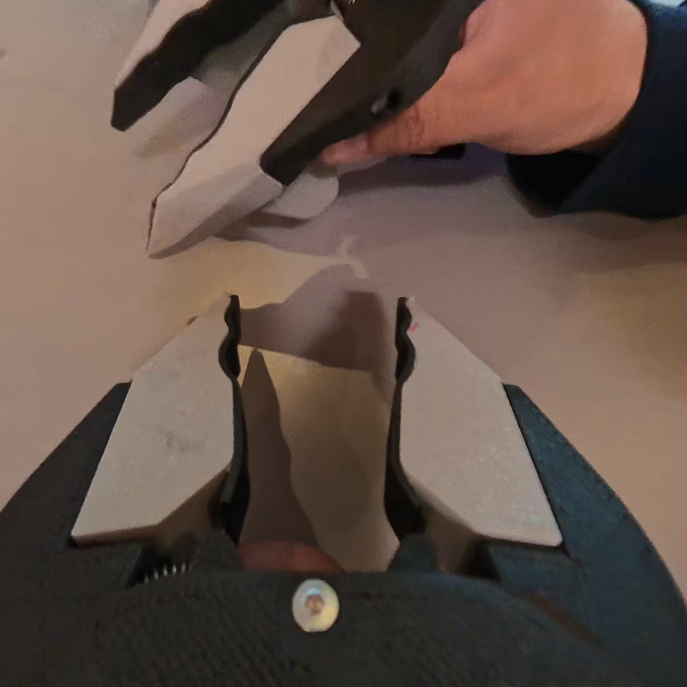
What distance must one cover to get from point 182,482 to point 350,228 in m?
0.16

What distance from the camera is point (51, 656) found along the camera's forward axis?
0.04m

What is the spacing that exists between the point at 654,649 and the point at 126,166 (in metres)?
0.26

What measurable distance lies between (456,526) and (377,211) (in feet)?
0.56

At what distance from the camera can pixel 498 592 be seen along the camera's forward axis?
54mm

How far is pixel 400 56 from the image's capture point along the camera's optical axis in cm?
9.2

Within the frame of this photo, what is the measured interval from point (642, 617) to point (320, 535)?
10.8cm

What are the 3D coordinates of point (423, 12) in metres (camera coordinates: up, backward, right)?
(0.077, -0.090, 0.018)

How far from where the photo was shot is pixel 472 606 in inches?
2.04

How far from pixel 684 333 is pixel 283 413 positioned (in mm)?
183

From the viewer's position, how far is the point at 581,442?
0.17 meters

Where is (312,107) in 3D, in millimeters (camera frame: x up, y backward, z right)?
(64, -102, -9)

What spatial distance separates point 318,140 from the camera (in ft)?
0.35

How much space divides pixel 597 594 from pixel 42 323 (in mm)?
211

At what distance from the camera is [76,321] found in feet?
0.56

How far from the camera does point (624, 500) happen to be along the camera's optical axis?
158 millimetres

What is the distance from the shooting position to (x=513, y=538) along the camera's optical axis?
6.4cm

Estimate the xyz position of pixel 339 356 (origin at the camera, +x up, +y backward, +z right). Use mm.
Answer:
(-5, -173, -3)
